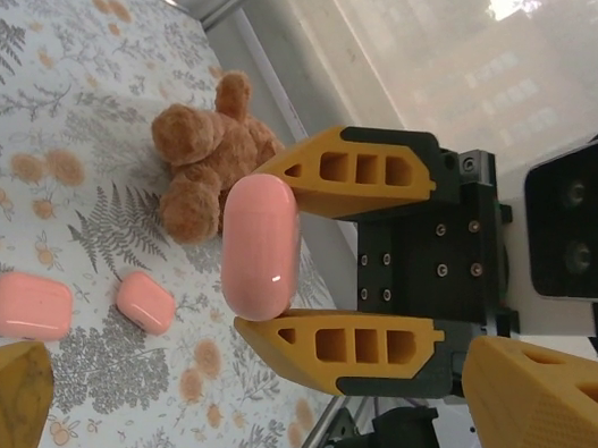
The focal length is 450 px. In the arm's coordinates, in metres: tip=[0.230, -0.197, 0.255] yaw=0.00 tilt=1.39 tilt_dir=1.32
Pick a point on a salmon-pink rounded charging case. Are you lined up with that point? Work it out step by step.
Salmon-pink rounded charging case: pixel (261, 234)
Going straight down, the gripper lands: below the picture
Offset right in the picture ≈ 0.004 m
Offset up in the picture ≈ 0.040 m
Picture right, in the arm's axes = (cos(yaw), sin(yaw)) = (cos(0.00), sin(0.00)) = (1.000, 0.000)
Picture up, in the arm's axes = (-sin(yaw), cos(yaw)) = (0.000, 1.000)
Move = offset right · picture right + offset up · picture up = 0.004 · (1.000, 0.000) + 0.040 · (0.000, 1.000) = (0.004, 0.040) m
Target = tip + move = (0.230, -0.197) + (0.004, 0.040) = (0.234, -0.157) m
Distance to move = √(0.004² + 0.040²) = 0.040 m
Lined up (within 0.02 m)? 0.040 ≥ 0.02, so no
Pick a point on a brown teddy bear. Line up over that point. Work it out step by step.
Brown teddy bear: pixel (193, 144)
Going straight down, the gripper lands: below the picture
Offset right in the picture ≈ 0.097 m
Offset up in the picture ≈ 0.306 m
Picture right, in the arm's axes = (cos(yaw), sin(yaw)) = (cos(0.00), sin(0.00)) = (1.000, 0.000)
Picture up, in the arm's axes = (-sin(yaw), cos(yaw)) = (0.000, 1.000)
Move = offset right · picture right + offset up · picture up = 0.097 · (1.000, 0.000) + 0.306 · (0.000, 1.000) = (0.097, 0.306) m
Target = tip + move = (0.230, -0.197) + (0.097, 0.306) = (0.327, 0.109) m
Distance to move = √(0.097² + 0.306²) = 0.321 m
Lined up before moving (within 0.02 m)? 0.321 ≥ 0.02, so no
